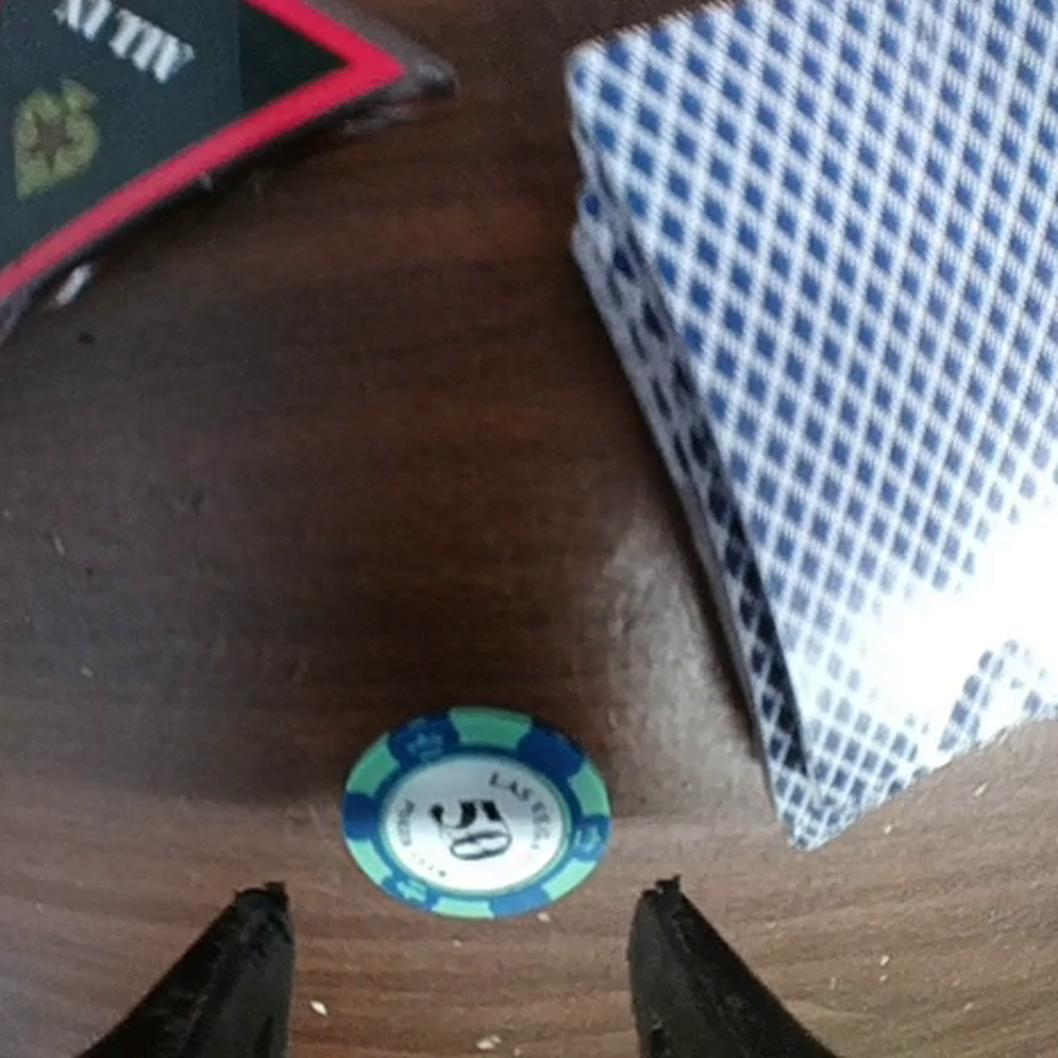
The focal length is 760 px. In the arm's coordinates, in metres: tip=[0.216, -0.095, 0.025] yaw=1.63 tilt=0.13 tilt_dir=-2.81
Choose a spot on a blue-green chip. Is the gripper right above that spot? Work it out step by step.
Blue-green chip: pixel (473, 809)
Where the gripper would land: (465, 848)
Offset right in the image ~ 0.001 m
Offset up in the image ~ 0.007 m
Image right, in the arm's axes = (cos(yaw), sin(yaw)) = (cos(1.63), sin(1.63)) = (-0.059, 0.998)
Image up, in the arm's axes = (-sin(yaw), cos(yaw)) = (-0.998, -0.059)
Move = offset right * image right + offset up * image up = 0.001 * (-0.059, 0.998) + 0.007 * (-0.998, -0.059) = (-0.007, 0.001) m
Goal = tip + move = (0.216, -0.095) + (-0.007, 0.001) = (0.209, -0.094) m
Length of the move = sqrt((-0.007)**2 + 0.001**2) = 0.007 m
Lined up (within 0.02 m)? 0.007 < 0.02, so yes
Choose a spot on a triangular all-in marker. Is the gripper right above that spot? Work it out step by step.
Triangular all-in marker: pixel (126, 87)
Where the gripper would land: (465, 848)
Offset right in the image ~ -0.035 m
Offset up in the image ~ 0.104 m
Image right, in the arm's axes = (cos(yaw), sin(yaw)) = (cos(1.63), sin(1.63)) = (-0.059, 0.998)
Image up, in the arm's axes = (-sin(yaw), cos(yaw)) = (-0.998, -0.059)
Move = offset right * image right + offset up * image up = -0.035 * (-0.059, 0.998) + 0.104 * (-0.998, -0.059) = (-0.102, -0.041) m
Goal = tip + move = (0.216, -0.095) + (-0.102, -0.041) = (0.114, -0.136) m
Length of the move = sqrt((-0.102)**2 + (-0.041)**2) = 0.110 m
Lined up (within 0.02 m)? 0.110 >= 0.02, so no
